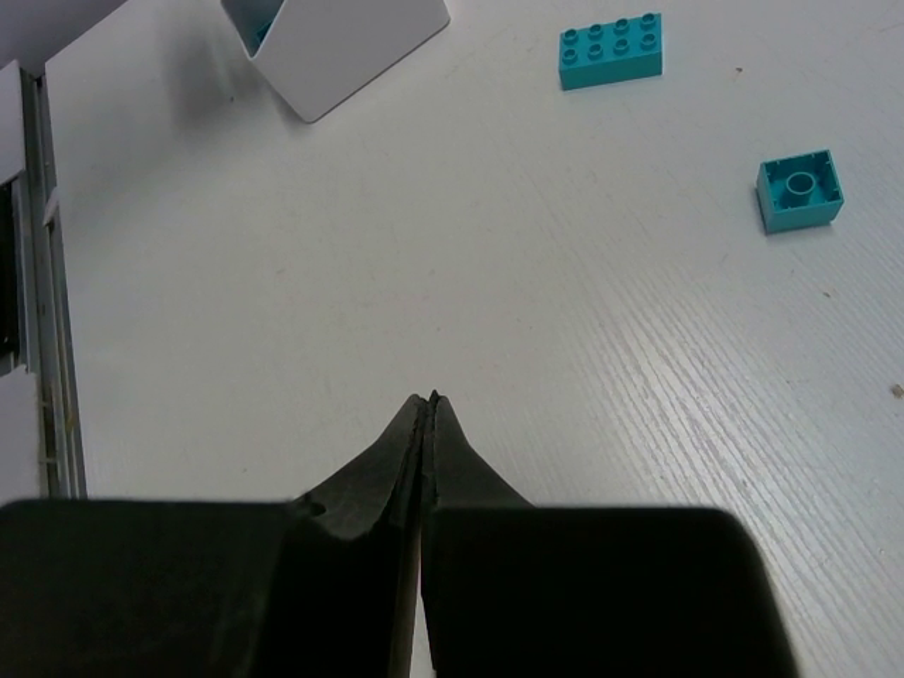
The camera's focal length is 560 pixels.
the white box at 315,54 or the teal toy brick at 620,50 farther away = white box
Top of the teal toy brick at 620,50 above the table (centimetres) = 2
